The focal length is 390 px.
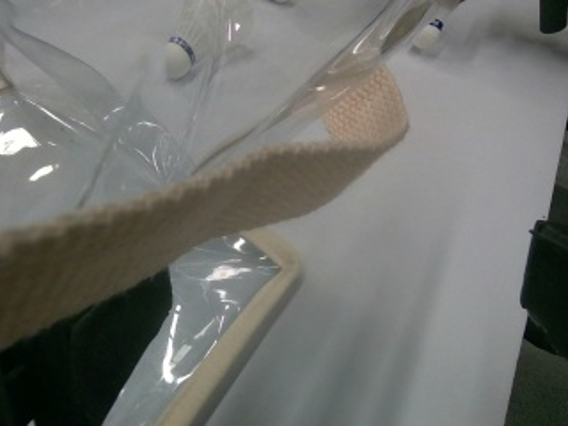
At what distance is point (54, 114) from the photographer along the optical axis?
249 millimetres

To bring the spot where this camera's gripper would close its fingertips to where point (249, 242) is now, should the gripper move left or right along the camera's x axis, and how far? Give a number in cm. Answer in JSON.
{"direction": "left", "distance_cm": 3.3}

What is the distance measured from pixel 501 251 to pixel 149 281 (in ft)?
0.655

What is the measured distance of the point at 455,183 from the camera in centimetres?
24.2

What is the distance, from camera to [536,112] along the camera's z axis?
304mm

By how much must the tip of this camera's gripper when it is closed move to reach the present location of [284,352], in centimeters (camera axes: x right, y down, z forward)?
(-1.6, 5.2, 5.2)

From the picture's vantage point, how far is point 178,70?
29.4 centimetres

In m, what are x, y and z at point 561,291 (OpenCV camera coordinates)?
(0.055, 0.016, 0.072)

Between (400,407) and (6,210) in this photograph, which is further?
(6,210)

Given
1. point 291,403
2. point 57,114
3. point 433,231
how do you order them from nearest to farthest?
point 291,403 < point 433,231 < point 57,114

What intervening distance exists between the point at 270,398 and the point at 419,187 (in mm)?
152

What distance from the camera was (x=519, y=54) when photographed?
36.8 cm

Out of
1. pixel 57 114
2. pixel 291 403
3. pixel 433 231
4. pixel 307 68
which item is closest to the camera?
pixel 291 403

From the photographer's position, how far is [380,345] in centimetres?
17.0

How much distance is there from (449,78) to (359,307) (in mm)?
242

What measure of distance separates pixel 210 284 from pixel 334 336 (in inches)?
2.37

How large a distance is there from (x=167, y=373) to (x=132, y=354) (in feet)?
0.279

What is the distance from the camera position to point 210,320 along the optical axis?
0.166 meters

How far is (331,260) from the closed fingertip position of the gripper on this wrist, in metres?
0.086

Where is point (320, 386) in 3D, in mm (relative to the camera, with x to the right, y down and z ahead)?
(15, 71, 157)

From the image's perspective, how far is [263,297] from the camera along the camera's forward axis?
16.9cm

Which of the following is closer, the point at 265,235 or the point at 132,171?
the point at 265,235

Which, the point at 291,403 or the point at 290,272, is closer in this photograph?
the point at 291,403

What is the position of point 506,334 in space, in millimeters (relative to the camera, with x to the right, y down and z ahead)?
(107, 59, 179)

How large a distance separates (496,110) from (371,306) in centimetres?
21.6

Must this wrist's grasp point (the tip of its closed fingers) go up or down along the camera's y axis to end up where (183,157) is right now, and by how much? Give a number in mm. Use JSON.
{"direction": "up", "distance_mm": 41}

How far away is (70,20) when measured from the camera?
1.068 feet
